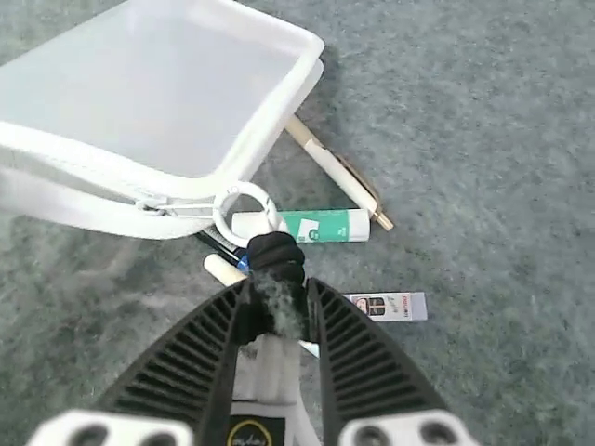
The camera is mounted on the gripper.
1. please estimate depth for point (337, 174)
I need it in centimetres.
27.2 centimetres.
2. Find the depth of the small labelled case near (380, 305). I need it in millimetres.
248 millimetres.
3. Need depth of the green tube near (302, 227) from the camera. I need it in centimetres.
24.7 centimetres.
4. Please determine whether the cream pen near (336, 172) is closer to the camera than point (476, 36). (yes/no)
Yes.
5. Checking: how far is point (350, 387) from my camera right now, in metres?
0.090 metres.
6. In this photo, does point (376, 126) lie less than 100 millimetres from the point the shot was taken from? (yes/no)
No.
